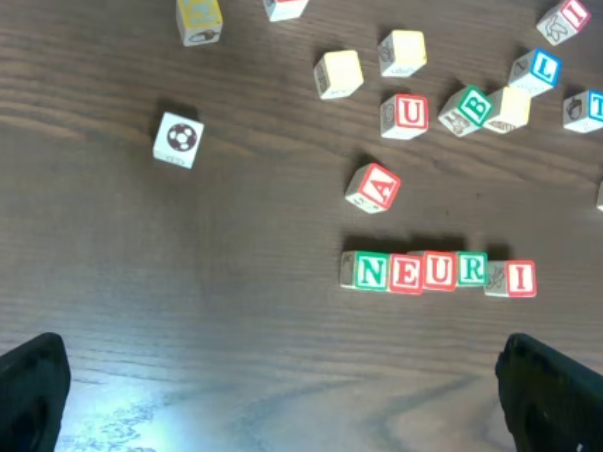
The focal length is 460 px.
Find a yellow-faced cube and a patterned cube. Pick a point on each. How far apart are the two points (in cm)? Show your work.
Yellow-faced cube: pixel (337, 71), depth: about 37.5 cm
Patterned cube: pixel (403, 48), depth: about 39.5 cm
Offset across the image: about 6.5 cm
Depth offset = 39.5 - 37.5 = 2.0 cm
Total distance = sqrt(offset across the image^2 + depth offset^2) = sqrt(6.5^2 + 2.0^2) = 6.8 cm
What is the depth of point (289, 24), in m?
0.404
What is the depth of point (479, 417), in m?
0.396
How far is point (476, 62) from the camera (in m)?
0.449
